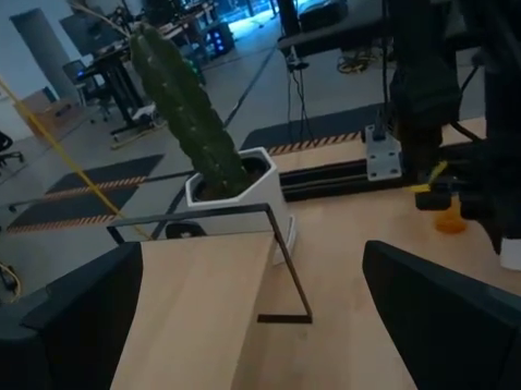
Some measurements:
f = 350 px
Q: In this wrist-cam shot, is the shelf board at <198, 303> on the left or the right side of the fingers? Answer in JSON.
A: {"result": "left"}
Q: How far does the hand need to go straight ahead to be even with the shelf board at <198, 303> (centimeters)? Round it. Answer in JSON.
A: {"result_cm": 16}
